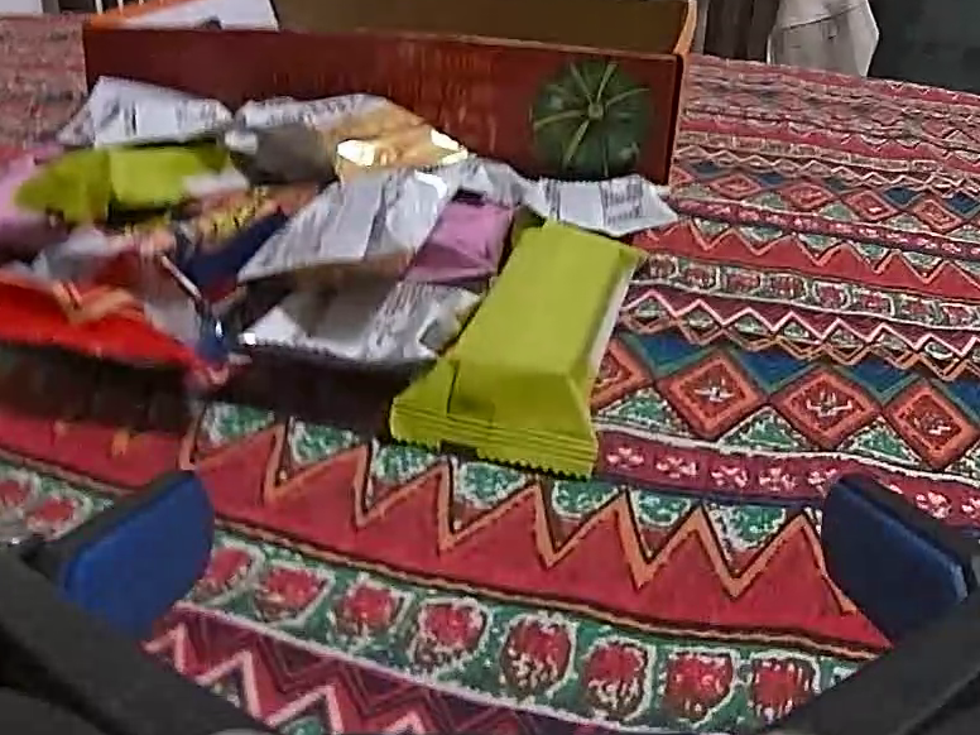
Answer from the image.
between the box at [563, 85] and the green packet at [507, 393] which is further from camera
The box

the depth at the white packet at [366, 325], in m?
About 0.271 meters

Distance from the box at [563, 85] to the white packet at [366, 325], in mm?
About 194 millimeters

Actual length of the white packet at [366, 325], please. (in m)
About 0.062 meters

